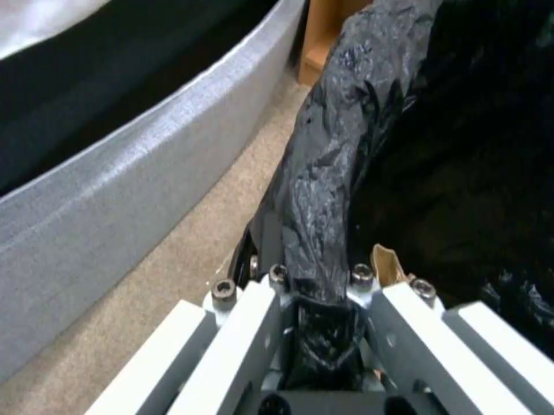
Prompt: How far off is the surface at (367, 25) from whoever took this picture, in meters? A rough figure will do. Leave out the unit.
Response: 0.13

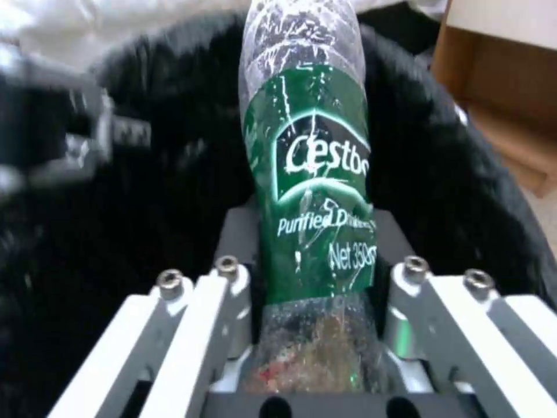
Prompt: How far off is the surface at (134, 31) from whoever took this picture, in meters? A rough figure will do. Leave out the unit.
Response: 0.42

